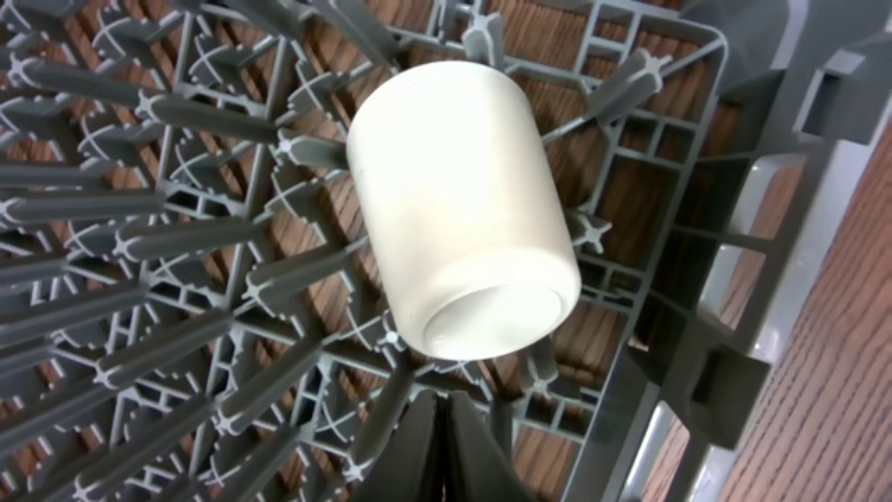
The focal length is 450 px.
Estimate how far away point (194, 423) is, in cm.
23.8
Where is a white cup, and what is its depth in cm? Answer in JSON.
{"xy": [460, 209], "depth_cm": 12.5}
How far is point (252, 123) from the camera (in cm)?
20.5
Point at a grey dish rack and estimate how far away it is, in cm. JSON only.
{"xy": [140, 279], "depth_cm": 24.8}
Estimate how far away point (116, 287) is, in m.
0.237
